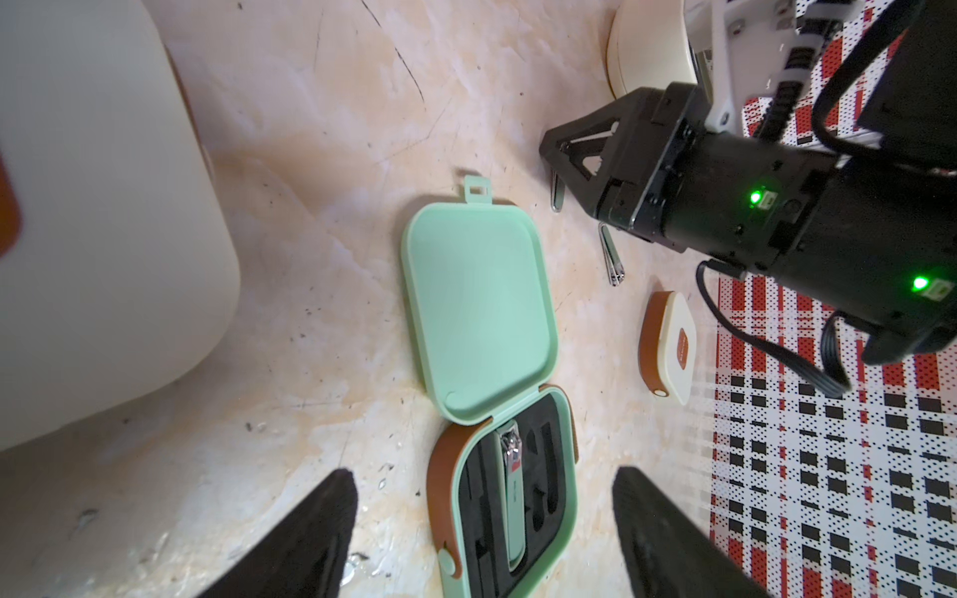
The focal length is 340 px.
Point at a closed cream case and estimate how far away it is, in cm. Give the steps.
Position in the image: (668, 347)
Edge pixels: (662, 396), (674, 291)
Size in pixels = √((674 − 662)² + (396 − 291)²) = 106 px
Physical size ≈ 11.1 cm
Distance from the camera = focal length × physical size / size in pixels = 340 × 11.1 / 106 = 35.6 cm
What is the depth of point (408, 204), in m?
0.162
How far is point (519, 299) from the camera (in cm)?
21.8
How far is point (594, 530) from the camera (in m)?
0.287
